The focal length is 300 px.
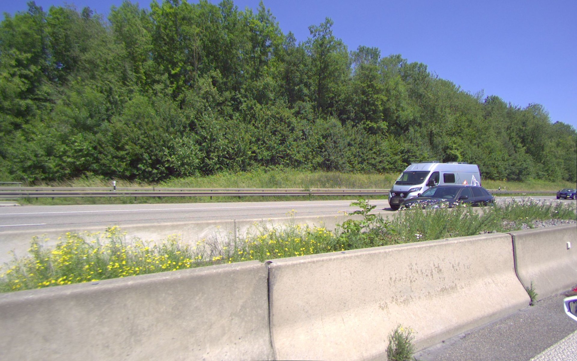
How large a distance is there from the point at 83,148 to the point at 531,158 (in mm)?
85487

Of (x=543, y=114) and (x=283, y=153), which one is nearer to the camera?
(x=283, y=153)

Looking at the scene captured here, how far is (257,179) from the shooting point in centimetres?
2627

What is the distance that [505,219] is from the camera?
230 inches

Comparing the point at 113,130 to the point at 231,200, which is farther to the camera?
the point at 113,130

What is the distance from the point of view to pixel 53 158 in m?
23.3

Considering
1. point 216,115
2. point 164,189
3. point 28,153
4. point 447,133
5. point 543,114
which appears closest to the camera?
point 164,189

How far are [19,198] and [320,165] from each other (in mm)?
25762

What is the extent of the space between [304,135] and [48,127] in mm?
24917

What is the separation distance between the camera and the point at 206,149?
27.8 metres

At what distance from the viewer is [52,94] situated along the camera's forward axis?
33.2m

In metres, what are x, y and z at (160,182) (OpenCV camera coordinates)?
(-9.90, -0.02, 22.41)

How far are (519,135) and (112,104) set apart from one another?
92.6m

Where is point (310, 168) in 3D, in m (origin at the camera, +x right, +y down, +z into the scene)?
(2.27, -1.50, 33.35)

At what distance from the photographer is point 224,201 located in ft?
61.2

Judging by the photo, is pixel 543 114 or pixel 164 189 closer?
pixel 164 189

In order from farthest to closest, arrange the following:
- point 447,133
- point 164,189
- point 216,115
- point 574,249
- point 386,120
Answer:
point 447,133
point 386,120
point 216,115
point 164,189
point 574,249

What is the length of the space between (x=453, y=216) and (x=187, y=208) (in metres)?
11.1

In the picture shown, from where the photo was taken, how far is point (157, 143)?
24144 mm

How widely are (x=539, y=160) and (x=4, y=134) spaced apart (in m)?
103

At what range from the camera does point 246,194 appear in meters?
21.7

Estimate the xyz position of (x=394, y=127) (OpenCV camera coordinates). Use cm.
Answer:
(1590, -813, 4542)

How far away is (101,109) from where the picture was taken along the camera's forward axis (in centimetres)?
2493
